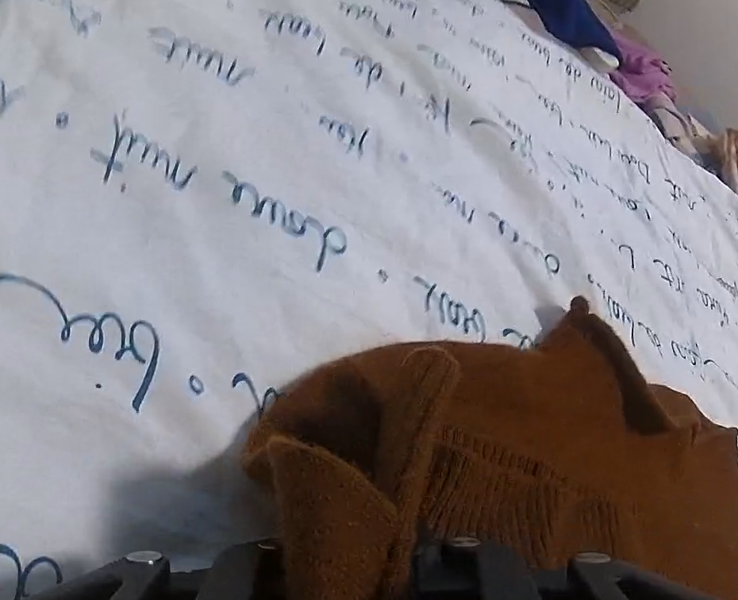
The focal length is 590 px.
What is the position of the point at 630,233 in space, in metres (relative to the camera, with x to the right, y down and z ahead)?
(0.181, -0.050, 0.384)

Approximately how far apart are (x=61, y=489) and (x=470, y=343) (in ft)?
0.48

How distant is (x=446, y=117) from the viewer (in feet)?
1.01

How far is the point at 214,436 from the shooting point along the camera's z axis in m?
0.14

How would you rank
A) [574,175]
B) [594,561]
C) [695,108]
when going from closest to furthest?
[594,561]
[574,175]
[695,108]

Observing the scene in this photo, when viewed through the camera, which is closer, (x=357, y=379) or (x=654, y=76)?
(x=357, y=379)

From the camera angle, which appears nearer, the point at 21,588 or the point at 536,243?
the point at 21,588

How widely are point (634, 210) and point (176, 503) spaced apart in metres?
0.39

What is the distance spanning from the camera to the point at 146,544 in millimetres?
121

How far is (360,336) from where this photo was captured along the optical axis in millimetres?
192

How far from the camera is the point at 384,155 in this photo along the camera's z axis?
25.2cm

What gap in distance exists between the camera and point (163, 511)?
12.7cm

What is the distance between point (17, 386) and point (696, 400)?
350mm

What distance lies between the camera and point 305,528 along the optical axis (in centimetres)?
9.5

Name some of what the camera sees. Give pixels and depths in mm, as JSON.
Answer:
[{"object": "bed", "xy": [72, 179], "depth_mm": 155}]

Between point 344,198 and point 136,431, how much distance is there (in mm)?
122

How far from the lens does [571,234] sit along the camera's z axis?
1.027 feet

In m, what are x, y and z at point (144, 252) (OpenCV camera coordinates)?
(-0.063, -0.014, 0.159)
